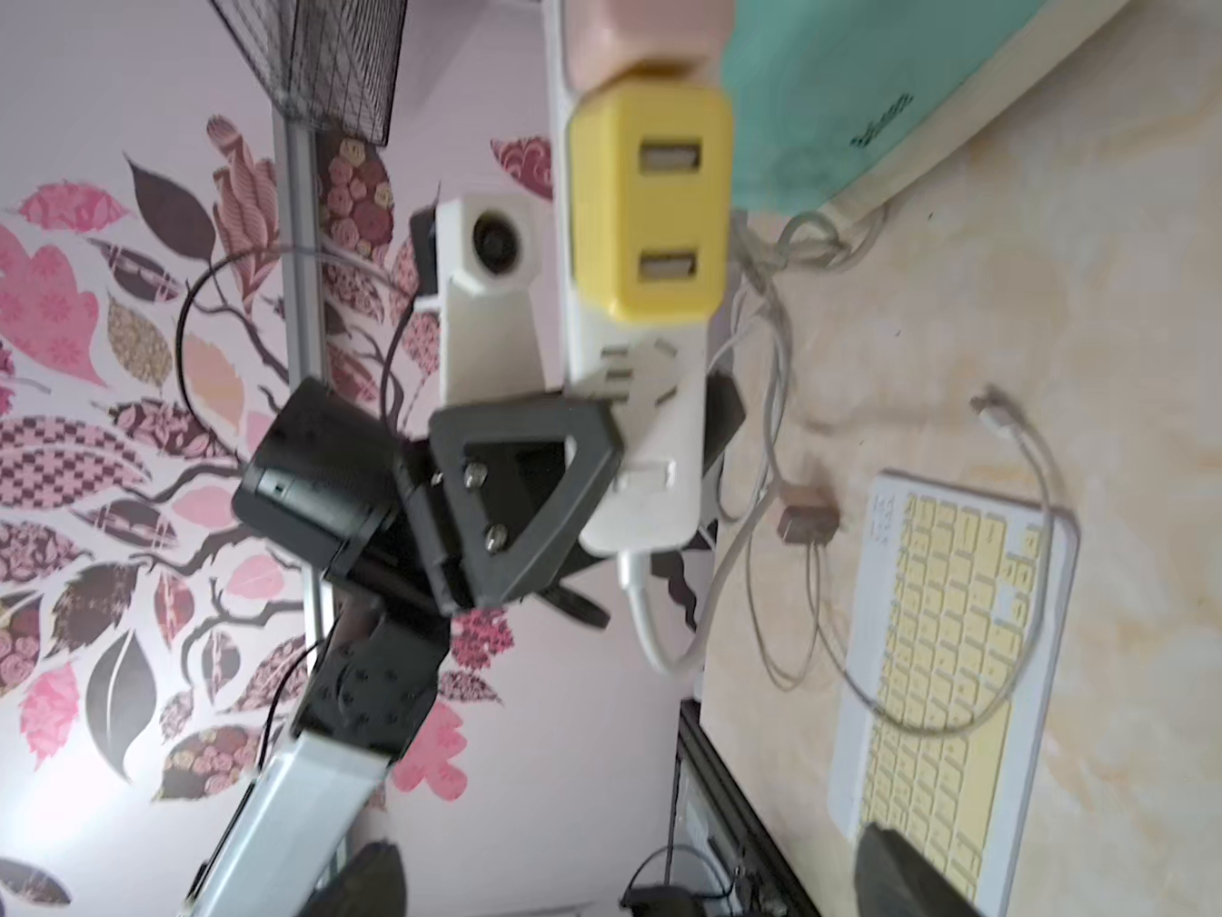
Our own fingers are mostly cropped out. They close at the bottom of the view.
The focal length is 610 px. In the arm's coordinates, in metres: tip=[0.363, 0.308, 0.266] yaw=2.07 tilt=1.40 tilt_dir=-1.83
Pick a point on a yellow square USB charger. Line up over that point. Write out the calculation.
Yellow square USB charger: at (646, 204)
Going straight down, the gripper lands: right of the picture
Error right in the picture ≈ 0.010 m, ignoring height (the point only appears left of the landing spot because of the viewpoint)
Error up in the picture ≈ 0.110 m
Picture right, in the arm's axes = (cos(yaw), sin(yaw)) = (cos(2.07), sin(2.07)) = (-0.479, 0.878)
Picture up, in the arm's axes = (-sin(yaw), cos(yaw)) = (-0.878, -0.479)
Move = error right × picture right + error up × picture up = 0.010 × (-0.479, 0.878) + 0.110 × (-0.878, -0.479) = (-0.101, -0.044) m
Target = tip + move = (0.363, 0.308) + (-0.101, -0.044) = (0.262, 0.264) m
Length of the move = √((-0.101)² + (-0.044)²) = 0.110 m
Lined up already (within 0.02 m)? 0.110 ≥ 0.02, so no
